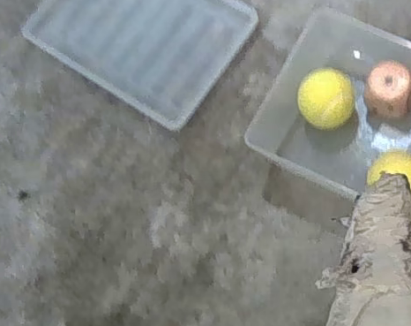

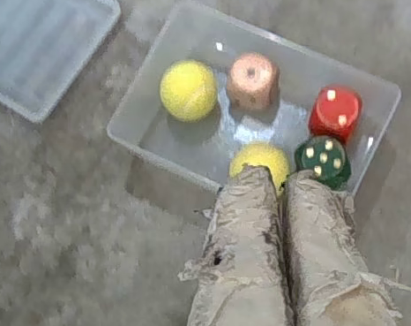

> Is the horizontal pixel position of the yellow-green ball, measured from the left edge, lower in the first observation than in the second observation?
no
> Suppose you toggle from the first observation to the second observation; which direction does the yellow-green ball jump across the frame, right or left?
left
